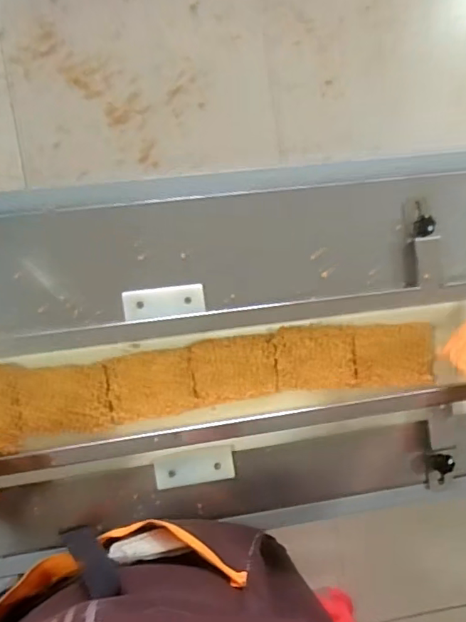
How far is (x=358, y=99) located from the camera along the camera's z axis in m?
1.37

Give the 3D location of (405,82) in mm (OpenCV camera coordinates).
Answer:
(425, -523, 1365)

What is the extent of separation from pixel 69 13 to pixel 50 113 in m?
0.21

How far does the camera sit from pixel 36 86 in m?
1.36

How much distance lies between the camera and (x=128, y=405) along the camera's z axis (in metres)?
0.56

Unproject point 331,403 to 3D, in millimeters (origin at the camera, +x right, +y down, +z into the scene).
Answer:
(113, 108, 571)

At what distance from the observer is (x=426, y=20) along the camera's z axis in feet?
4.53

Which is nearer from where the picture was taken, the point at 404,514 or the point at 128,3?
the point at 404,514

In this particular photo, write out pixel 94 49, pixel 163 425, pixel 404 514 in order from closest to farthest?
1. pixel 163 425
2. pixel 404 514
3. pixel 94 49

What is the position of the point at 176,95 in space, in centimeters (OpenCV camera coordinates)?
(-11.6, -46.3, 135.3)

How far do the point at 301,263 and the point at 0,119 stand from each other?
1.01 metres

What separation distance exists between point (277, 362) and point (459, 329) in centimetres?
20.6

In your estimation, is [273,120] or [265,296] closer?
[265,296]

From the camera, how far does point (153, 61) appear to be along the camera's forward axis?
1303 mm

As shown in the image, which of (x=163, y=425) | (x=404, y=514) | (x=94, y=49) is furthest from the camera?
(x=94, y=49)

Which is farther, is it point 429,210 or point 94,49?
point 94,49

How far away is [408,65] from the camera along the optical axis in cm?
136.8

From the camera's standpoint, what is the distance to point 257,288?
23.41 inches

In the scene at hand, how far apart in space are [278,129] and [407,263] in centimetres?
86.5

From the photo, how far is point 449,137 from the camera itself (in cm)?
133.2

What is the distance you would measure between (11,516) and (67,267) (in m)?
0.29

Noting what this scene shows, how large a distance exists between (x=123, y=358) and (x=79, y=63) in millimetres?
991

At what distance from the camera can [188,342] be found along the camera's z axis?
0.58 metres
